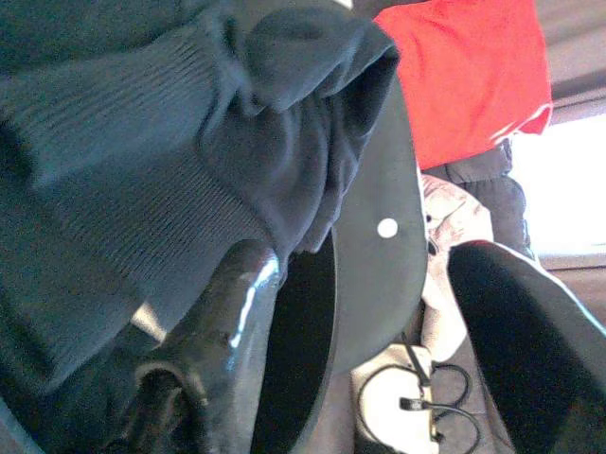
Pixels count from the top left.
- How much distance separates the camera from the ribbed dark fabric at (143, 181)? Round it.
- Approx. 4 inches.
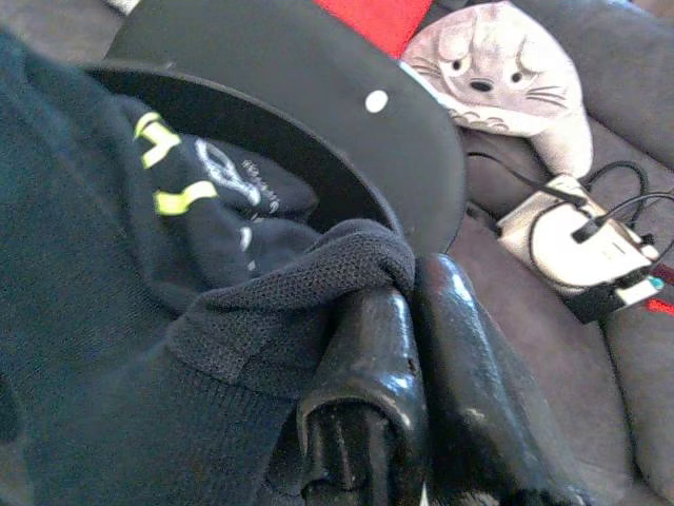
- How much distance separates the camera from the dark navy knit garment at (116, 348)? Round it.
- Approx. 4 inches.
